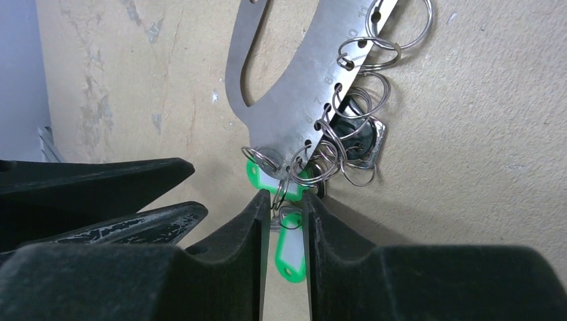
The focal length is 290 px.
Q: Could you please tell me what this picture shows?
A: It shows a flat metal piece with a row of holes holding many wire rings, with green and black items attached, lying on a beige surface near black gripper fingers.
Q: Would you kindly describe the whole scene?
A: A flat silver metal piece with a curved cut-out lies on a worn beige surface, with wire rings looped through the holes along its edge. Bright green pieces and a black-and-silver item hang among the rings. Black gripper fingers reach in from the left and the bottom of the view, and a greyish area is visible in the upper left corner.
Q: Give me the range from the camera to the dark-headed key at (365,142). Answer in a sentence.
A: I'd say 125 mm.
